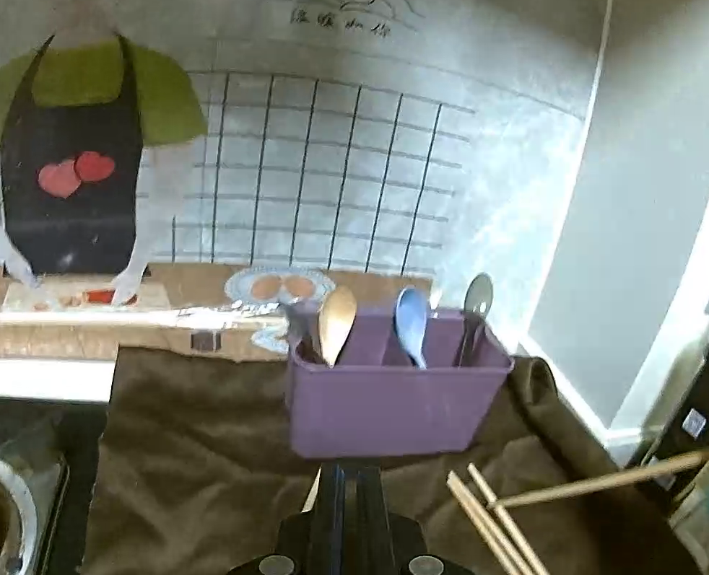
- the spot at (609,328) range from camera (inches): 16.2
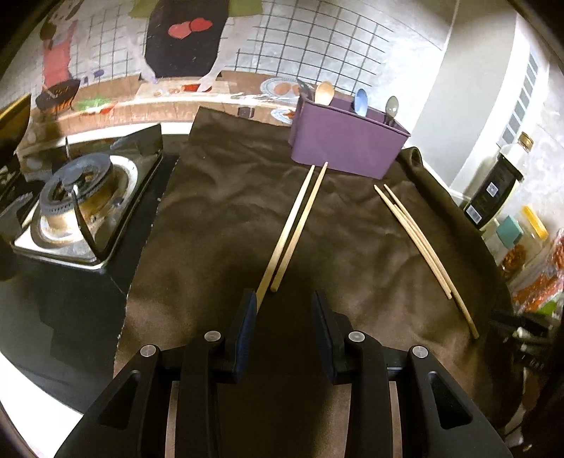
- the spot at (238,154) range from camera (inches): 11.1
